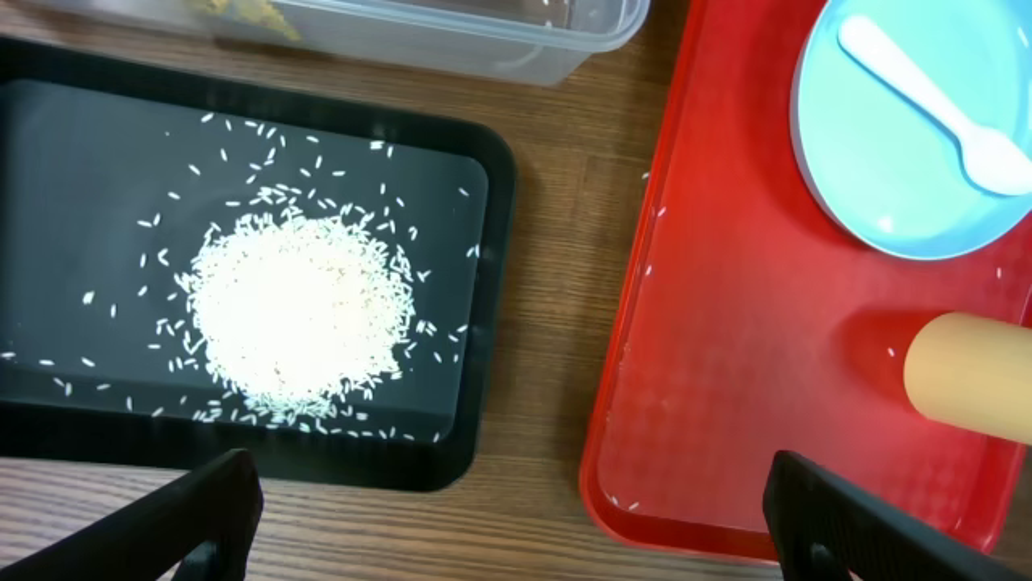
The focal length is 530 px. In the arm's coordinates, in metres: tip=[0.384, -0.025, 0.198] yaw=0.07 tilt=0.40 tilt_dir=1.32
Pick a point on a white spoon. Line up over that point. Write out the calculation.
White spoon: pixel (997, 167)
Where the gripper would land: (467, 322)
Offset right in the image ≈ 0.330 m
Offset up in the image ≈ 0.097 m
Image right, in the arm's axes = (cos(yaw), sin(yaw)) = (cos(0.07), sin(0.07)) = (0.998, 0.070)
Image up, in the arm's axes = (-sin(yaw), cos(yaw)) = (-0.070, 0.998)
Move = offset right × image right + offset up × image up = 0.330 × (0.998, 0.070) + 0.097 × (-0.070, 0.998) = (0.323, 0.120) m
Target = tip + move = (0.384, -0.025) + (0.323, 0.120) = (0.707, 0.095) m
Distance to move = √(0.323² + 0.120²) = 0.345 m
Lined up to begin with (within 0.02 m)? 0.345 ≥ 0.02, so no
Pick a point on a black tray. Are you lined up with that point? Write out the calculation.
Black tray: pixel (58, 142)
Where the gripper would land: (467, 322)
Offset right in the image ≈ -0.205 m
Offset up in the image ≈ 0.092 m
Image right, in the arm's axes = (cos(yaw), sin(yaw)) = (cos(0.07), sin(0.07)) = (0.998, 0.070)
Image up, in the arm's axes = (-sin(yaw), cos(yaw)) = (-0.070, 0.998)
Move = offset right × image right + offset up × image up = -0.205 × (0.998, 0.070) + 0.092 × (-0.070, 0.998) = (-0.211, 0.077) m
Target = tip + move = (0.384, -0.025) + (-0.211, 0.077) = (0.173, 0.052) m
Distance to move = √((-0.211)² + 0.077²) = 0.225 m
Lined up (within 0.02 m)? 0.225 ≥ 0.02, so no
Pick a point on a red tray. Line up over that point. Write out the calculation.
Red tray: pixel (771, 317)
Where the gripper would land: (467, 322)
Offset right in the image ≈ 0.190 m
Offset up in the image ≈ 0.002 m
Image right, in the arm's axes = (cos(yaw), sin(yaw)) = (cos(0.07), sin(0.07)) = (0.998, 0.070)
Image up, in the arm's axes = (-sin(yaw), cos(yaw)) = (-0.070, 0.998)
Move = offset right × image right + offset up × image up = 0.190 × (0.998, 0.070) + 0.002 × (-0.070, 0.998) = (0.189, 0.015) m
Target = tip + move = (0.384, -0.025) + (0.189, 0.015) = (0.573, -0.010) m
Distance to move = √(0.189² + 0.015²) = 0.190 m
Lined up to begin with (within 0.02 m)? 0.190 ≥ 0.02, so no
